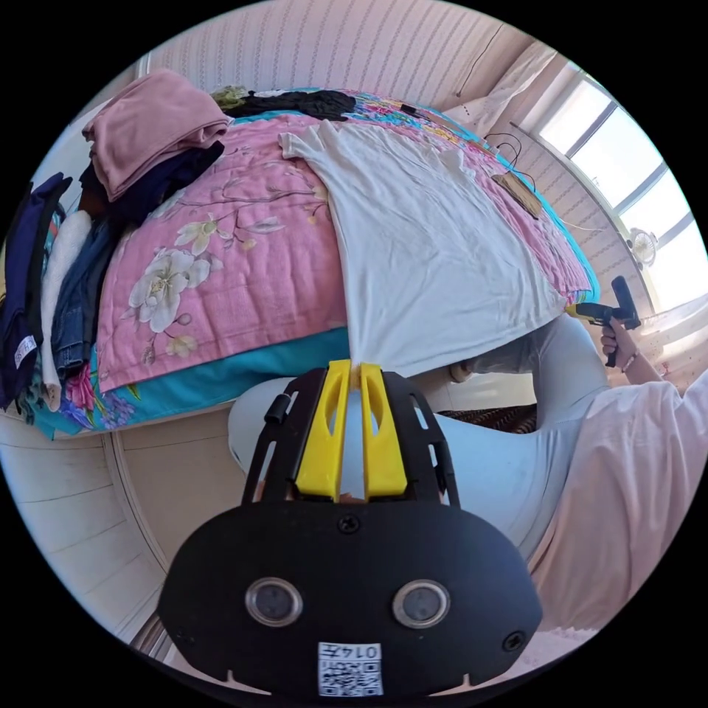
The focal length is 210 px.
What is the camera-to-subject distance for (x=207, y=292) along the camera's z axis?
0.179 m

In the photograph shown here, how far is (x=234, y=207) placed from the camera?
20.3 centimetres

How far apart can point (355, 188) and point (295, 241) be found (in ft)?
0.492

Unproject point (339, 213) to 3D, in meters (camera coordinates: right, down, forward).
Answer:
(-0.021, -0.193, 0.232)

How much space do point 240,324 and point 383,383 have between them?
16.4 centimetres

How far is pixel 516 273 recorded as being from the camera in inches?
11.62

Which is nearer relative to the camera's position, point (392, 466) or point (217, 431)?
point (392, 466)

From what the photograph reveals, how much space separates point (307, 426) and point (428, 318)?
0.209 metres

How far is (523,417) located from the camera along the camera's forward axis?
1.068 ft

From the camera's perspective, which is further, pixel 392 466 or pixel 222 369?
pixel 222 369

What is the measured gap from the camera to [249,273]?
7.64 inches

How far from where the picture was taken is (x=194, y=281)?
175mm

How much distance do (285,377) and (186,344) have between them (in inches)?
4.49

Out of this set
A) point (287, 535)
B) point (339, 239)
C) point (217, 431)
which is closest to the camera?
point (287, 535)

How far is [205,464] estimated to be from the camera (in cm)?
54.7

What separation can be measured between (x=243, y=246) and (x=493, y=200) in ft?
1.872

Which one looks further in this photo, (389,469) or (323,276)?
(323,276)

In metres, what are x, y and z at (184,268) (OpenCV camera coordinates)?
(-0.192, -0.104, 0.172)

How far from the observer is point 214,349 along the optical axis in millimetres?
185

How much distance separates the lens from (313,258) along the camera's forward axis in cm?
21.6

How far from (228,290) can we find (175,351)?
87mm

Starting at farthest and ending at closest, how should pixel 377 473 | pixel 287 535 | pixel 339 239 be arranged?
pixel 339 239, pixel 377 473, pixel 287 535

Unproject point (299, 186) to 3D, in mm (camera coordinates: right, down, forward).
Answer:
(-82, -256, 234)
